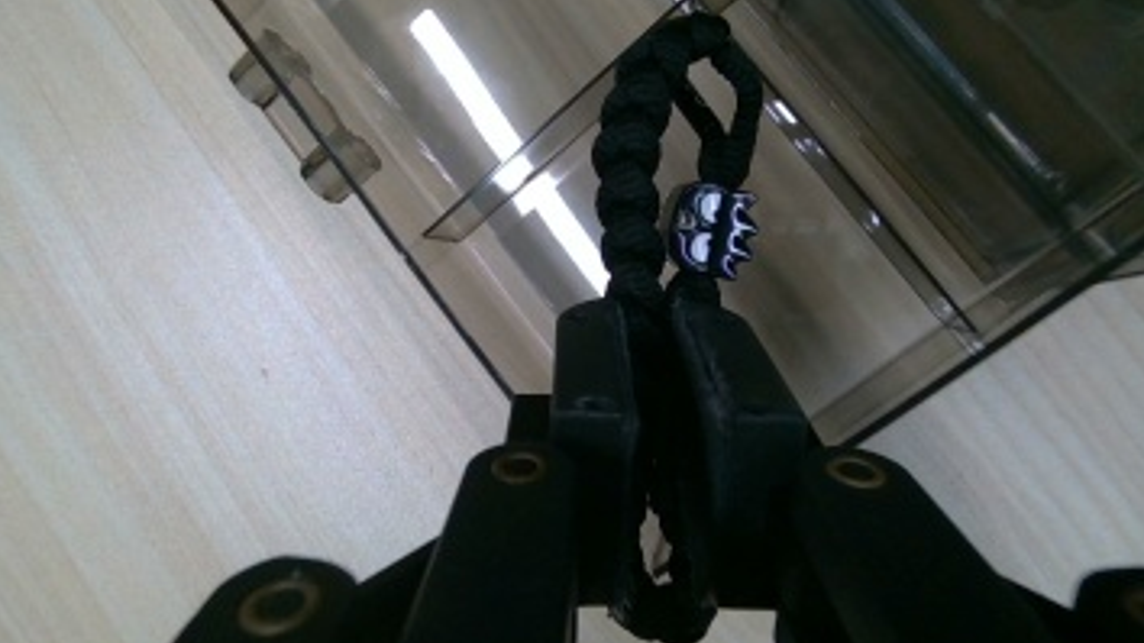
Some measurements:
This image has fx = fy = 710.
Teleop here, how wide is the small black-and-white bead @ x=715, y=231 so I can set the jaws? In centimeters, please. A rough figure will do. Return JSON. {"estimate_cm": 1}
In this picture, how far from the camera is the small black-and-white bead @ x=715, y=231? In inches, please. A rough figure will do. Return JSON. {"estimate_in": 4}
